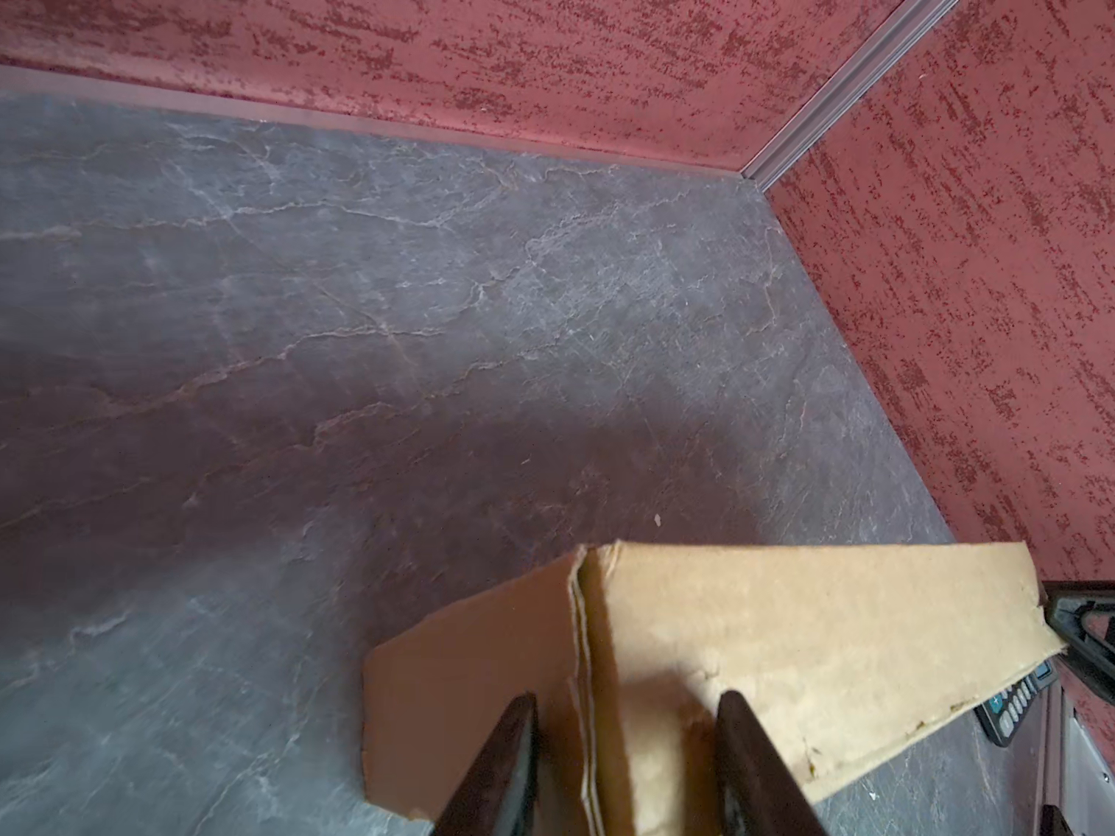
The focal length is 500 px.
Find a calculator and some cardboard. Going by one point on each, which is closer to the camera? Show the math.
Calculator: at (1003, 710), depth ~ 49.7 cm
Cardboard: at (861, 642), depth ~ 13.9 cm
Compare the depths: 13.9 < 49.7
Closer: cardboard
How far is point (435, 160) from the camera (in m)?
0.328
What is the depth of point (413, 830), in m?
0.191
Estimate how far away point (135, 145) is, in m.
0.221
